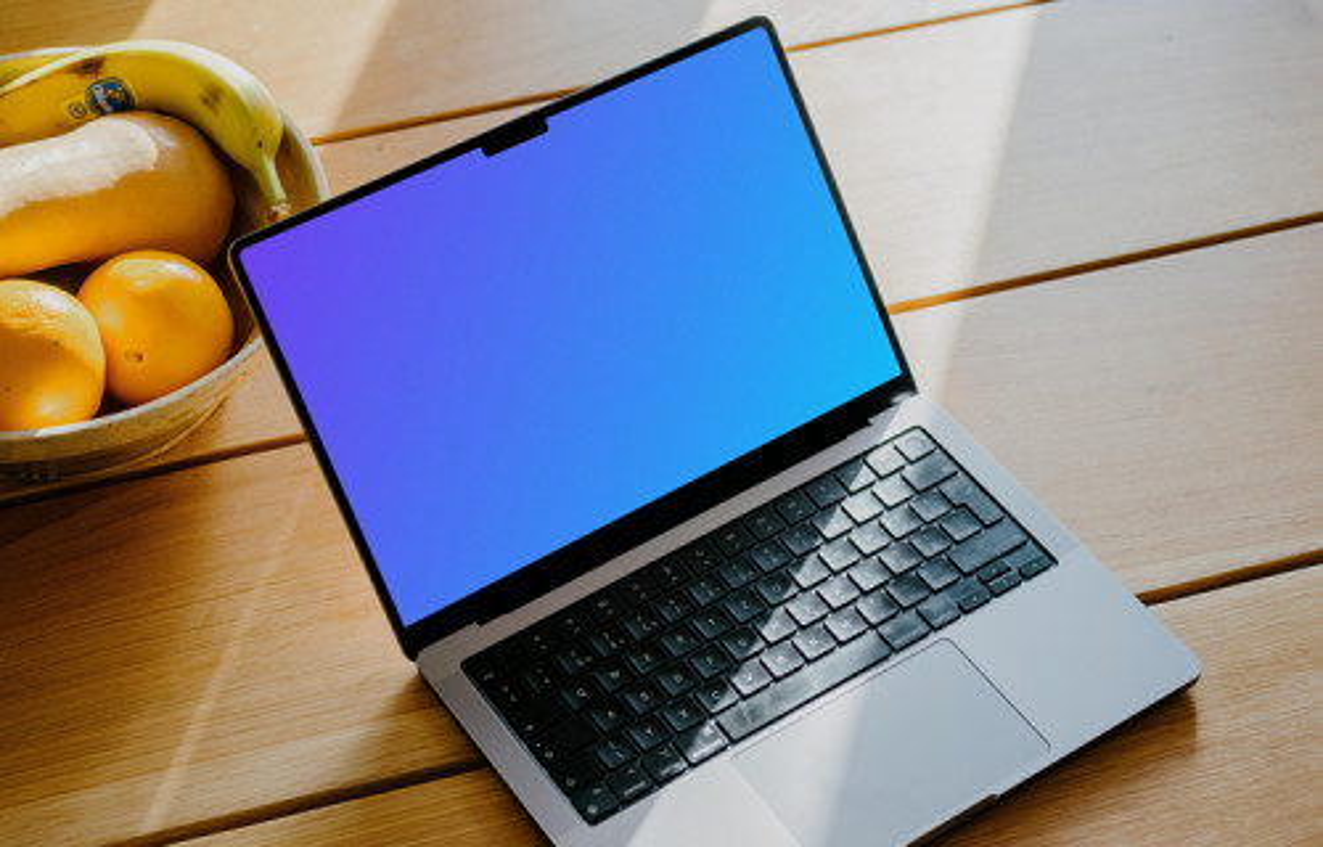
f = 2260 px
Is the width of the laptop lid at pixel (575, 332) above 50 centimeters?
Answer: No
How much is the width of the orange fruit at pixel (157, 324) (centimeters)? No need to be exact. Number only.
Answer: 7
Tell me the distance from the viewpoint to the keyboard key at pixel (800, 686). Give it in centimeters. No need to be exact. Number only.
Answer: 113
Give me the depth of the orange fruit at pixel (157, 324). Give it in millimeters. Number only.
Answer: 1186
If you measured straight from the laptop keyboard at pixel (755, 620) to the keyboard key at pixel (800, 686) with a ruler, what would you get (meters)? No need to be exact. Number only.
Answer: 0.04
